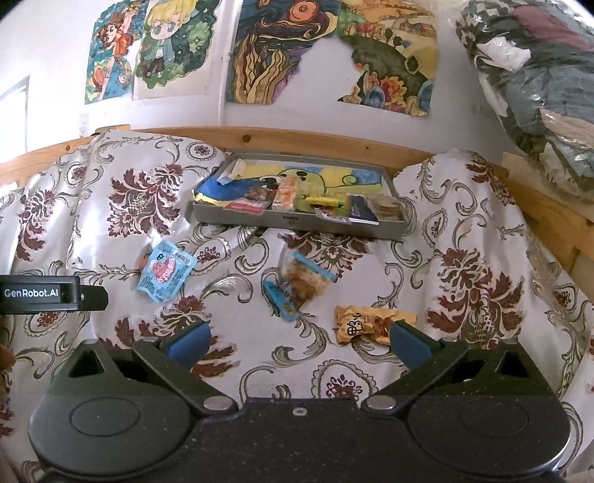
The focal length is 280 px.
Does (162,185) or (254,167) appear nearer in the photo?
(162,185)

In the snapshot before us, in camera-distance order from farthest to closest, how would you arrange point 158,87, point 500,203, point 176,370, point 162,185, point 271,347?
point 158,87 > point 162,185 > point 500,203 > point 271,347 > point 176,370

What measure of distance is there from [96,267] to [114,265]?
1.19 inches

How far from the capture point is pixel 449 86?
54.6cm

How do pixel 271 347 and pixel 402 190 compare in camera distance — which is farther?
pixel 402 190

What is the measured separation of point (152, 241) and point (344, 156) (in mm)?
445

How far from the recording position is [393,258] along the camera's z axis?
409mm

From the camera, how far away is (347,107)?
0.612m

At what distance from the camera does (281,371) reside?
245mm

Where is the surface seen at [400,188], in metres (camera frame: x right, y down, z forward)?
(0.196, -0.133, 0.511)

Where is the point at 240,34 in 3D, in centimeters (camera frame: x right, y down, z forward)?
(-15.5, -57.2, 53.5)

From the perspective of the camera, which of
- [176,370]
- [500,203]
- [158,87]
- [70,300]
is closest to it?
[176,370]

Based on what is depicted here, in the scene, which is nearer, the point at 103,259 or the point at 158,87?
the point at 103,259

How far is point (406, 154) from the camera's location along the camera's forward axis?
584 mm

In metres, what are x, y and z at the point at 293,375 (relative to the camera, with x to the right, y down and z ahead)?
(-0.006, 0.109, 0.239)

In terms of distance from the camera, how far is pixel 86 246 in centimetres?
32.7

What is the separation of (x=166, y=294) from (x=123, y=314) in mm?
69

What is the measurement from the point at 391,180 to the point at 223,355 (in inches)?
20.33

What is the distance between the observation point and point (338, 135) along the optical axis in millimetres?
594

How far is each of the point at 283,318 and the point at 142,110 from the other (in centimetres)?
73.3

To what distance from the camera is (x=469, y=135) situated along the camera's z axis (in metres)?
0.596

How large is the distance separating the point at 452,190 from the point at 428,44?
447 mm

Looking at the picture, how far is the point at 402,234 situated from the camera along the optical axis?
0.450 meters
